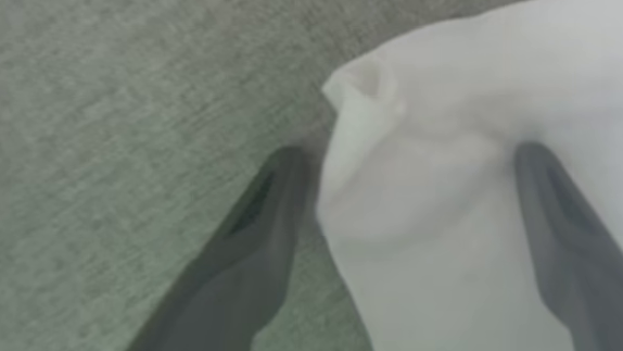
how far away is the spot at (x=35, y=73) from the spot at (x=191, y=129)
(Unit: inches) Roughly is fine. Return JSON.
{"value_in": 1}
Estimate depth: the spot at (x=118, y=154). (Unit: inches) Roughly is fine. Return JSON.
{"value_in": 4}
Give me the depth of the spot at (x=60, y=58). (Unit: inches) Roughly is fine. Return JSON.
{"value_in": 4}
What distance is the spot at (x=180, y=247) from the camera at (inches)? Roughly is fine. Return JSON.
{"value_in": 4}
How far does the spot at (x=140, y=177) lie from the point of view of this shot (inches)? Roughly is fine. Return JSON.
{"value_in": 4}
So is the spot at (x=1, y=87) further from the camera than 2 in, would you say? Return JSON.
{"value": true}
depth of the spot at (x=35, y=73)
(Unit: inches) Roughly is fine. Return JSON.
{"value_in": 4}
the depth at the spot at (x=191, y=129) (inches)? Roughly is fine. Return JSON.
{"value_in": 4}
